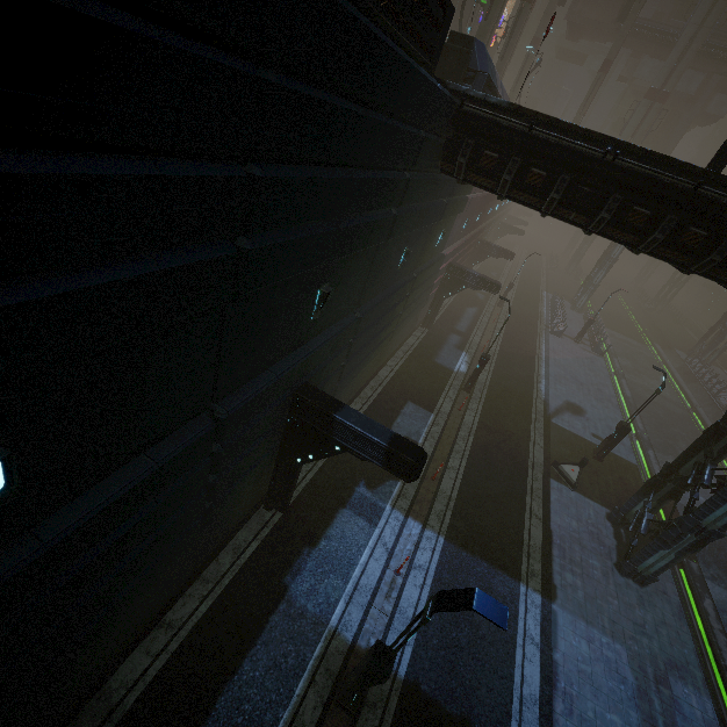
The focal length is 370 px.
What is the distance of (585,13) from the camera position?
40729 millimetres

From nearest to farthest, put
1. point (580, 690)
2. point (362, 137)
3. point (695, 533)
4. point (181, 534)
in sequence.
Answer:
point (362, 137), point (181, 534), point (580, 690), point (695, 533)

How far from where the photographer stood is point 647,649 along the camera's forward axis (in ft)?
39.4

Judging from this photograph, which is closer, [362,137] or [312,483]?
[362,137]

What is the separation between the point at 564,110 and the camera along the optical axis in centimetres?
5690

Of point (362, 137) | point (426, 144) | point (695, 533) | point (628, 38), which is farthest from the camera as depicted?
point (628, 38)

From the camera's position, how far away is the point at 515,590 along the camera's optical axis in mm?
12251

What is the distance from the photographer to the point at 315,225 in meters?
6.45

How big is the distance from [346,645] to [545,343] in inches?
1126

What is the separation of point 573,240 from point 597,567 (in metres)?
70.4

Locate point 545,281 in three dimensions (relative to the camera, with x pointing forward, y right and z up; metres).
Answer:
(50.69, 24.69, 11.17)

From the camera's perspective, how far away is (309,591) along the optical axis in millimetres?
10284

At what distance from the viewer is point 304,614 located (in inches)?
386

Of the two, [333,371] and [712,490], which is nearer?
[333,371]

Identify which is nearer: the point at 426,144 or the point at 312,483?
the point at 426,144

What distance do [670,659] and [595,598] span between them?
8.05 ft

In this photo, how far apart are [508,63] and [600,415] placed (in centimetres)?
2956

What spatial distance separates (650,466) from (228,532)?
23407 millimetres

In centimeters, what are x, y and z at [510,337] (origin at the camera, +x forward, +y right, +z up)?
(3025, 1191, 214)

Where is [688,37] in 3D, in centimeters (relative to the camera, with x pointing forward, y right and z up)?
(3773, 3276, 3293)

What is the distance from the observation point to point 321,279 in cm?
801

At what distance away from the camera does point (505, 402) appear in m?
21.7

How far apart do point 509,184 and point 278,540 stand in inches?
479
